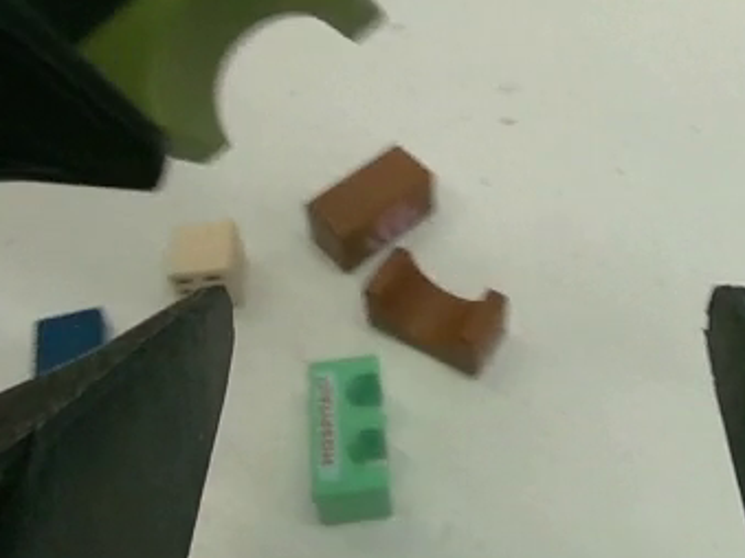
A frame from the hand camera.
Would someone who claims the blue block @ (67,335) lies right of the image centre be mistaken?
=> Yes
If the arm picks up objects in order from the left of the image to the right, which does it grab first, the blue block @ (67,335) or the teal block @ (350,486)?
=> The blue block
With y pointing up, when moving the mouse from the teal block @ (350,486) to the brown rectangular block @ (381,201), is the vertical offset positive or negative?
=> Positive
